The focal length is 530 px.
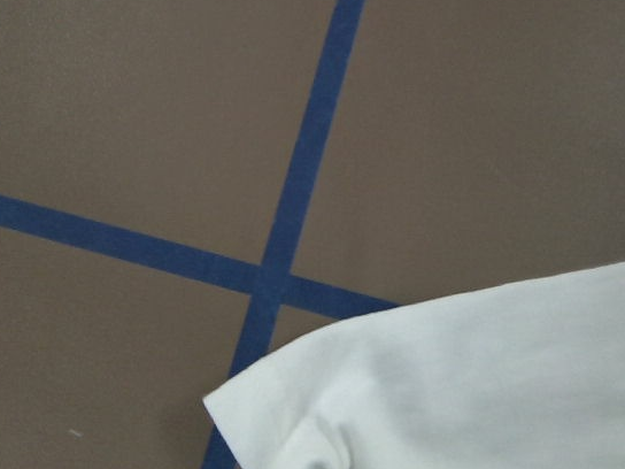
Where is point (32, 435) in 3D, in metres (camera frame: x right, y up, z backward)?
(-0.086, -0.061, -0.162)

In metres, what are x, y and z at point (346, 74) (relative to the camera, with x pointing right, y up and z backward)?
(0.012, 0.057, -0.188)

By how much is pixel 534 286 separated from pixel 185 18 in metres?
0.151

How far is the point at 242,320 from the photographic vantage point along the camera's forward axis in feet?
0.562

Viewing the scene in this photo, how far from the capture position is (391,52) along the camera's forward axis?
0.191m

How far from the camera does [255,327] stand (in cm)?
17.1

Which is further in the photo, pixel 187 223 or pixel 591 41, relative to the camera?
pixel 591 41

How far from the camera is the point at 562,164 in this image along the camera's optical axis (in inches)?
7.36

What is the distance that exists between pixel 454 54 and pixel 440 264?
7.6 centimetres

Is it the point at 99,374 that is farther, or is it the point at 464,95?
the point at 464,95

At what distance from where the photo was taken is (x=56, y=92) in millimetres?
180

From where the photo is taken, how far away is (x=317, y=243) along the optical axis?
17.7cm

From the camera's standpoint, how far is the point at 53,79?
181 millimetres

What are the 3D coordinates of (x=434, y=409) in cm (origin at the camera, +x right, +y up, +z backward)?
(3.8, -5.4, -16.8)

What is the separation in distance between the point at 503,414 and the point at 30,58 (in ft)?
0.646

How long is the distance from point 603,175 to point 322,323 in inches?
4.33

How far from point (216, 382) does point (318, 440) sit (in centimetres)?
3.6

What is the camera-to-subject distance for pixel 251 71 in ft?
0.609

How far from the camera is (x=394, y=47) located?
0.191 metres

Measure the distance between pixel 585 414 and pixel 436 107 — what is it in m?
0.111
